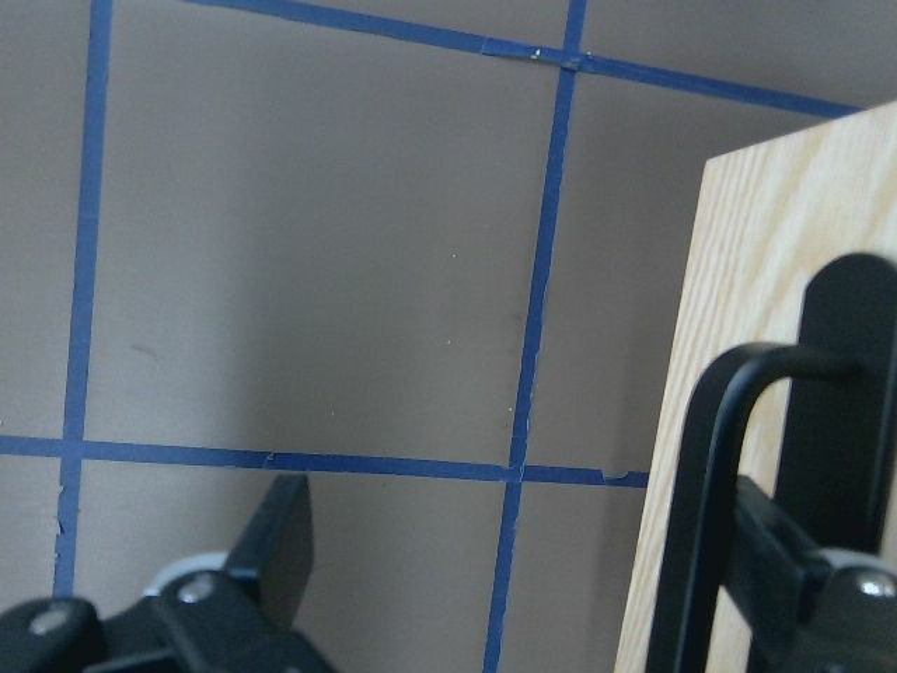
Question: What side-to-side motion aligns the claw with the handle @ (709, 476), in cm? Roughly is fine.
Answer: 4 centimetres right.

